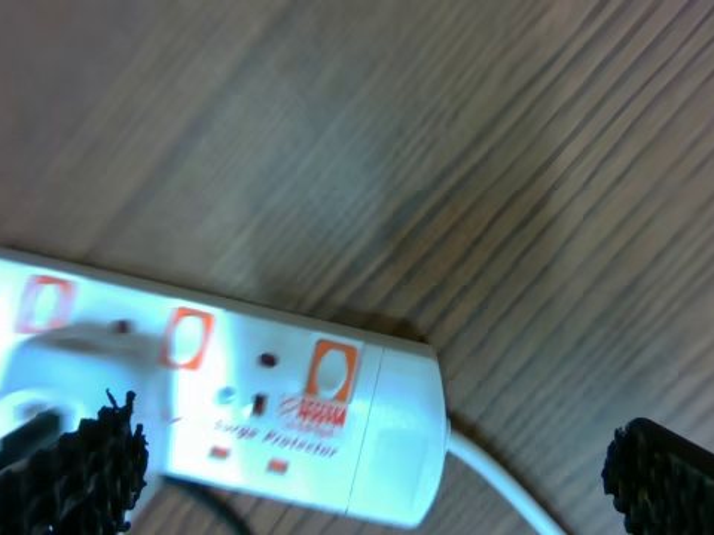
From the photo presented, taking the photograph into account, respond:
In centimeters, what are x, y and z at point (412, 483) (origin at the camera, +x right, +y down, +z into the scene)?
(2.1, 7.9, 17.4)

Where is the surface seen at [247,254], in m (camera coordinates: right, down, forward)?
(-0.043, -0.005, 0.196)

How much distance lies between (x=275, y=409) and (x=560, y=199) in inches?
5.24

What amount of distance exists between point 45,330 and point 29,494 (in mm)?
130

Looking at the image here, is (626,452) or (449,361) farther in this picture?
(449,361)

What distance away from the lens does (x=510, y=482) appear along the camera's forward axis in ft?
0.60

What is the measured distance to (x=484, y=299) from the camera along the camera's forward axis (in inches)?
7.49

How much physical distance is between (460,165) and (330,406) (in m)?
0.10

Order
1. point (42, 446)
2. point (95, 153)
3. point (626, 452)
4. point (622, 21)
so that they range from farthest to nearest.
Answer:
1. point (95, 153)
2. point (622, 21)
3. point (42, 446)
4. point (626, 452)

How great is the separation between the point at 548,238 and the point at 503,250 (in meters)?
0.02

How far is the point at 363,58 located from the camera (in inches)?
7.21

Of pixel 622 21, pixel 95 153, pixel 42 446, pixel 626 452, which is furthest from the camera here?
pixel 95 153

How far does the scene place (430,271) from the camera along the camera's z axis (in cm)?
19.1

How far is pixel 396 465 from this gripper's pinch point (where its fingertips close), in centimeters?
8.8

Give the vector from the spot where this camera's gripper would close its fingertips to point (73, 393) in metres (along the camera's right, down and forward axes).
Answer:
(-0.089, 0.002, 0.052)

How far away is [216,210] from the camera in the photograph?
19.5cm

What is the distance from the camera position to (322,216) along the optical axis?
19.2cm

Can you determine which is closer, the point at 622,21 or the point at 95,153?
the point at 622,21

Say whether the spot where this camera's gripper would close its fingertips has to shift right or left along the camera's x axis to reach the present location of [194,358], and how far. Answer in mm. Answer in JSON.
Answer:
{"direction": "left", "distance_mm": 63}

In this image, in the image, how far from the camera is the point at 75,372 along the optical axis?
14.9cm

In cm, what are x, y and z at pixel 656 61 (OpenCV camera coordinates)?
(11.3, -7.8, 17.4)

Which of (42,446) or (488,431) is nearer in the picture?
(42,446)

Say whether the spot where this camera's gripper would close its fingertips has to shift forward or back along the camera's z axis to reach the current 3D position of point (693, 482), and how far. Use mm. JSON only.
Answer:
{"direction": "back", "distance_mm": 24}

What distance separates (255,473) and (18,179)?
150 mm

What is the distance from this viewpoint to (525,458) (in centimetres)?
19.7

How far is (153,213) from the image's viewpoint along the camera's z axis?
198 millimetres

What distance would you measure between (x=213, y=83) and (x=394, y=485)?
0.545 feet
